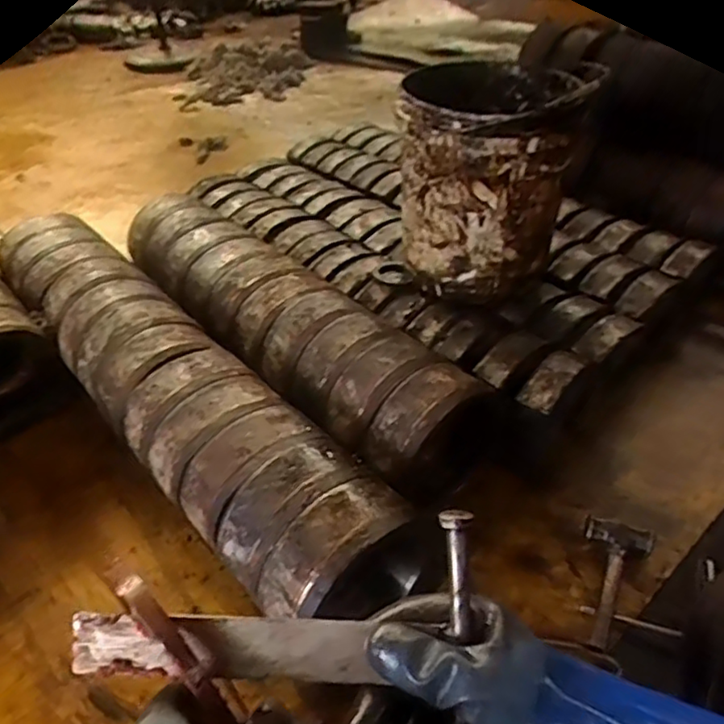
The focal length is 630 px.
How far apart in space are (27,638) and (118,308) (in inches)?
20.44

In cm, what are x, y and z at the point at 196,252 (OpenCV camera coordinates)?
(-31.6, -20.8, 119.1)

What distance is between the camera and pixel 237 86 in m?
2.48

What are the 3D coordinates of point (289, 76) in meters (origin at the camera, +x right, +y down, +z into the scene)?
(-0.287, -1.132, 2.483)

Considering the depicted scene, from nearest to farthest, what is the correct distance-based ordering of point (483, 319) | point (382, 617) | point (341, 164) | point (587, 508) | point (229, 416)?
point (382, 617)
point (229, 416)
point (587, 508)
point (483, 319)
point (341, 164)

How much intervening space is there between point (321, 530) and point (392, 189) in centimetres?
91.6

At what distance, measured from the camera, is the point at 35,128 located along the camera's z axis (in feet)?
7.74

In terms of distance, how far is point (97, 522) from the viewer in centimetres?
103.8

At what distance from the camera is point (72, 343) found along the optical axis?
109.4 cm

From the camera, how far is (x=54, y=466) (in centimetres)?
112.4

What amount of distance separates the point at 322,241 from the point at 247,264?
220 millimetres

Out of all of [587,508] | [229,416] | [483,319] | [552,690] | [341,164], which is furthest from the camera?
[341,164]

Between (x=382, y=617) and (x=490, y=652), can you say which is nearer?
(x=490, y=652)

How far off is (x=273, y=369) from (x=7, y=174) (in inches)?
58.81

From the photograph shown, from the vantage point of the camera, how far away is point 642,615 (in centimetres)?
84.9

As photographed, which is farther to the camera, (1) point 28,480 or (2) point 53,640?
(1) point 28,480

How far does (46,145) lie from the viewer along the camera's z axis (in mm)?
2235

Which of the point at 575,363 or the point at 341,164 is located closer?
the point at 575,363

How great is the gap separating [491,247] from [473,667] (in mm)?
804

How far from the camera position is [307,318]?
3.434 ft

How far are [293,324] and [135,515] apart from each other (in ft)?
1.36

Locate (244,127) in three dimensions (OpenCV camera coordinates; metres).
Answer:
(-0.415, -0.830, 2.214)

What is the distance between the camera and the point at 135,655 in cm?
37.0
